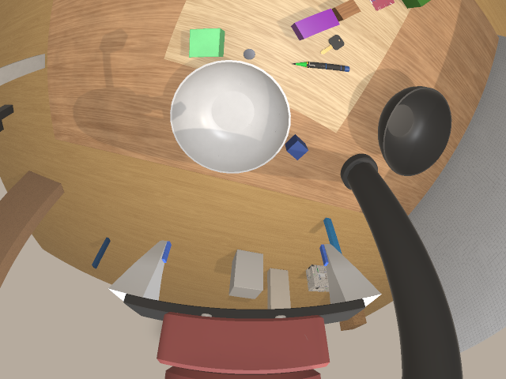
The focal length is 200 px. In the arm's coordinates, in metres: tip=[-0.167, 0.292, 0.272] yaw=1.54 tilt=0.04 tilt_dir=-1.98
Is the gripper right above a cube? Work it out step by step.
Cube: at (206, 43)
Going straight down, the gripper lands at: (254, 114)
Gap right in the image ≈ -0.074 m
Gap up in the image ≈ 0.129 m
Image right, in the arm's axes = (cos(yaw), sin(yaw)) = (cos(1.54), sin(1.54)) = (0.031, 1.000)
Image up, in the arm's axes = (-sin(yaw), cos(yaw)) = (-1.000, 0.031)
Move = gap right × image right + gap up × image up = -0.074 × (0.031, 1.000) + 0.129 × (-1.000, 0.031) = (-0.131, -0.070) m
Target = tip + move = (-0.167, 0.292) + (-0.131, -0.070) = (-0.298, 0.222) m
Length of the move = √((-0.131)² + (-0.070)²) = 0.149 m
Lined up (within 0.02 m)? 0.149 ≥ 0.02, so no
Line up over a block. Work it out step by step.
Block: at (296, 147)
Going straight down, the gripper lands at: (254, 114)
Gap right in the image ≈ 0.079 m
Gap up in the image ≈ -0.050 m
Image right, in the arm's axes = (cos(yaw), sin(yaw)) = (cos(1.54), sin(1.54)) = (0.031, 1.000)
Image up, in the arm's axes = (-sin(yaw), cos(yaw)) = (-1.000, 0.031)
Move = gap right × image right + gap up × image up = 0.079 × (0.031, 1.000) + (-0.050) × (-1.000, 0.031) = (0.052, 0.077) m
Target = tip + move = (-0.167, 0.292) + (0.052, 0.077) = (-0.115, 0.369) m
Length of the move = √(0.052² + 0.077²) = 0.093 m
Lined up to begin with (within 0.02 m)? 0.093 ≥ 0.02, so no
